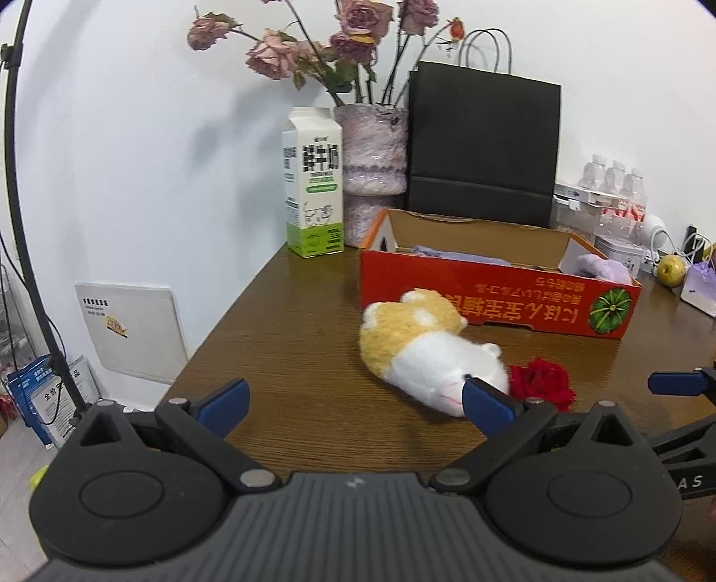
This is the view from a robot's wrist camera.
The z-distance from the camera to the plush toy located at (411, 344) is 22.2 cm.
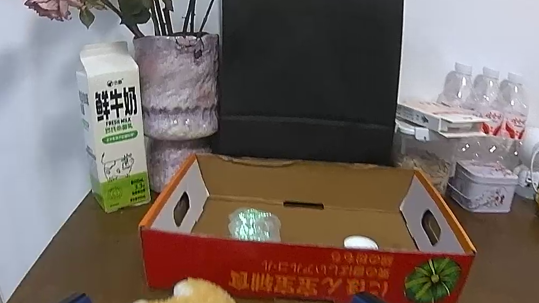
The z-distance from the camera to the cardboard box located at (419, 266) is 33.8 cm.
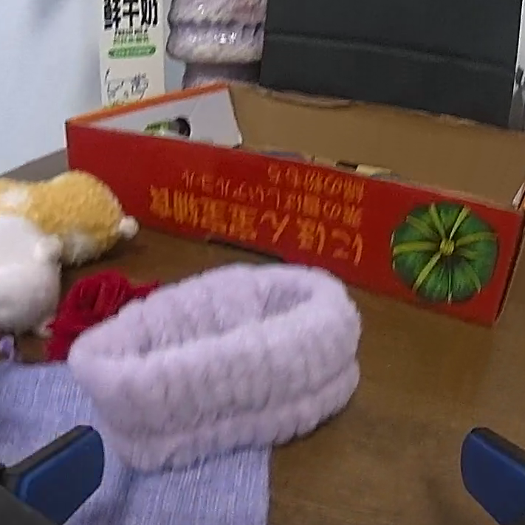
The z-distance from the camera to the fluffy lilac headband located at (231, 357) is 17.3 cm.
